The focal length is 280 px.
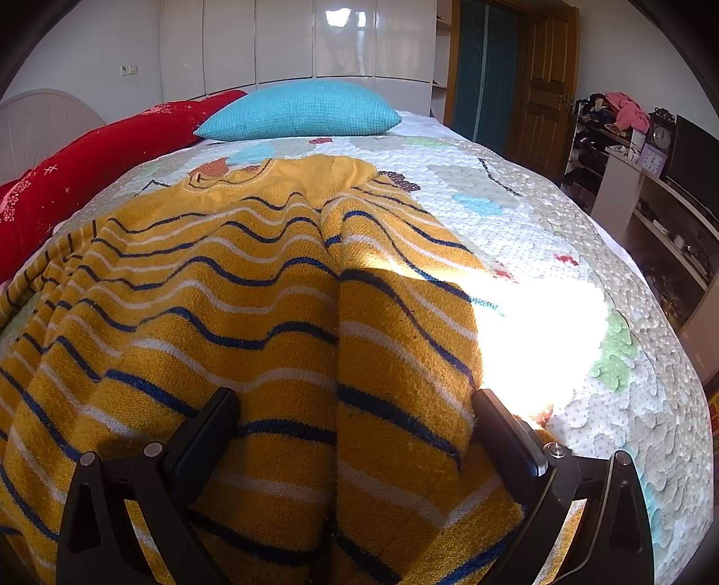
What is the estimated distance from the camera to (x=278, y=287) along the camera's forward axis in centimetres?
13.1

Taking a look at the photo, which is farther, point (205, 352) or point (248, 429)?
point (205, 352)

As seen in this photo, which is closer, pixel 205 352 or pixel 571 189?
pixel 205 352

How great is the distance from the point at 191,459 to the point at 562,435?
0.149 metres

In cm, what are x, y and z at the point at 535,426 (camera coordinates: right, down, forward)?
(8.0, 5.2, 9.5)

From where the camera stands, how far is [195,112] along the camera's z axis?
62.6 cm

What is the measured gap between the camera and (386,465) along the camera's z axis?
69 mm

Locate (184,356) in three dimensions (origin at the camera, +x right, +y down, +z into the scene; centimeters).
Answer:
(-7.3, 2.1, 10.0)

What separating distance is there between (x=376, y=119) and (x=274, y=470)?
0.570 m

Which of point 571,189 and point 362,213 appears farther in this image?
point 571,189

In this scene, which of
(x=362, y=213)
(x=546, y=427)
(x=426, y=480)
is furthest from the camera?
(x=362, y=213)

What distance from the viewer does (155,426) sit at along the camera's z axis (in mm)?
78

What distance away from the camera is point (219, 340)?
115 millimetres

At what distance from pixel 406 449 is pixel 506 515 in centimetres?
4.5

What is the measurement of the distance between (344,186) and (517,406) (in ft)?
0.716

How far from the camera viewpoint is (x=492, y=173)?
12.72 inches

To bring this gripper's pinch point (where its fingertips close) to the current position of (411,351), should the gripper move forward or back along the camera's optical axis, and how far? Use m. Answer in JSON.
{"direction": "back", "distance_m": 0.039}

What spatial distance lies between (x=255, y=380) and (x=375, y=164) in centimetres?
34.0

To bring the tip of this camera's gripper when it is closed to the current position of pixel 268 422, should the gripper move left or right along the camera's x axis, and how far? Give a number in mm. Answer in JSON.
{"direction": "left", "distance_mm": 30}

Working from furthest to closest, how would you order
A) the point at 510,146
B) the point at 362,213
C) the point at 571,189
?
the point at 510,146 > the point at 571,189 > the point at 362,213

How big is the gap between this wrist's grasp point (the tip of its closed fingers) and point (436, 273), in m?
0.066

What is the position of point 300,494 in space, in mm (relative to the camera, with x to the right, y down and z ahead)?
(-16, 56, 68)

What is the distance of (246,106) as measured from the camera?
435 mm

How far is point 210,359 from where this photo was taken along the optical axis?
108 mm

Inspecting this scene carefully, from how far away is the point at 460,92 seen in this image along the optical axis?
1.998 m

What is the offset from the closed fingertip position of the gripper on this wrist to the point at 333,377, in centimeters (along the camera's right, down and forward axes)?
(-0.9, -1.2, -3.4)

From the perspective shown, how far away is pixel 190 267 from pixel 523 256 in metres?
0.238
